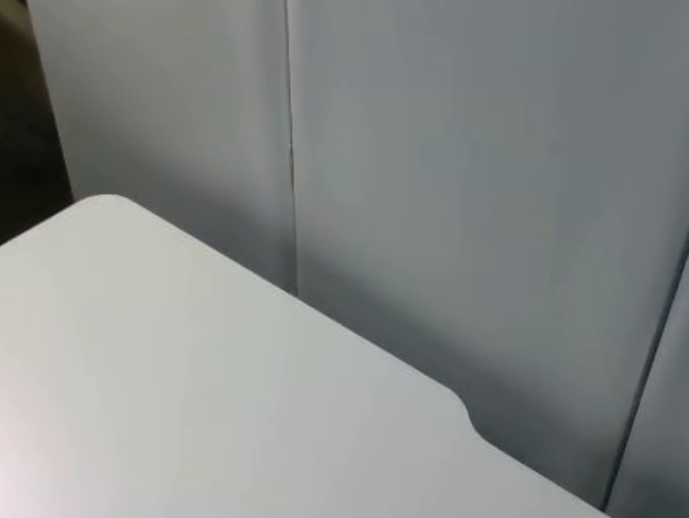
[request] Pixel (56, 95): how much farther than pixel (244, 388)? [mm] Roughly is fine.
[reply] 345 millimeters.
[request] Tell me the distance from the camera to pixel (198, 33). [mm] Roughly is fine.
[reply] 983 millimeters.
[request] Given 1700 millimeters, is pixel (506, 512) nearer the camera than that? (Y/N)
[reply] Y.
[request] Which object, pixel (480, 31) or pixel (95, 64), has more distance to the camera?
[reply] Pixel (95, 64).
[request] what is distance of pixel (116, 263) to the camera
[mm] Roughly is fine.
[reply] 1023 millimeters.
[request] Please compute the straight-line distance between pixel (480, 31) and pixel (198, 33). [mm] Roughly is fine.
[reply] 352 millimeters.
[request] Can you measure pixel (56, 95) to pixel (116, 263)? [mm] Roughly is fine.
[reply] 325 millimeters.
